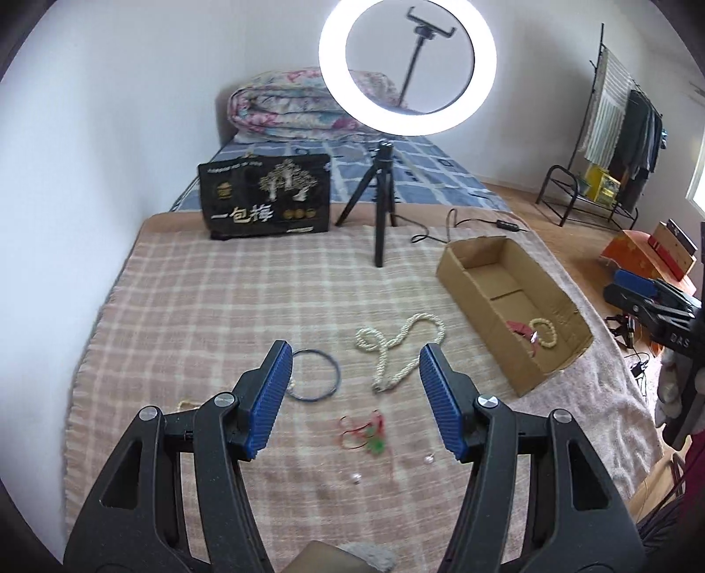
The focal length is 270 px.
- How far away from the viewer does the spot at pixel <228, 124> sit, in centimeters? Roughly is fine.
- Close to 98cm.
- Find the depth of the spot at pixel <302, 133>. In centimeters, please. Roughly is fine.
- Somewhere near 99cm.
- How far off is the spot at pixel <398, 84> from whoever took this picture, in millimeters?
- Looks like 1265mm.
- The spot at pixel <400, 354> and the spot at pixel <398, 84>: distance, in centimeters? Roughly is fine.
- 154cm
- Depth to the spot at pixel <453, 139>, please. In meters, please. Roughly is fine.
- It's about 1.55m away.
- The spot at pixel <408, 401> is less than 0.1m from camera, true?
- no
